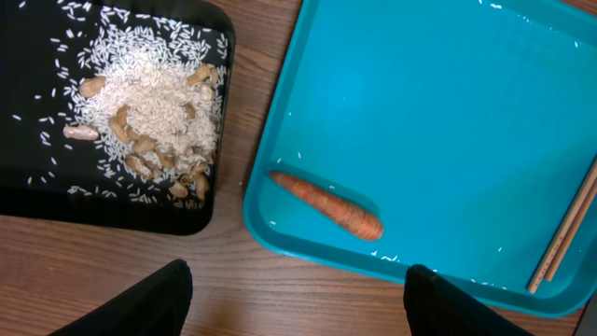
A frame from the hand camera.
> What's the range from the camera to the teal tray at <434, 110> in cm? Round it.
30 cm
> Can you confirm the teal tray at <434, 110> lies to the right of the end effector?
yes
> If the hand keeps moving straight where it points, how far until the fingertips are level with the black tray at <35, 22> in cm? Round it.
20 cm
> pointing at the black tray at <35, 22>: required horizontal and vertical move
In cm, please. Round it.
left: 21 cm, then up: 7 cm
> Is the target, the carrot at <359, 222>, left or right of where the fingers are?
right
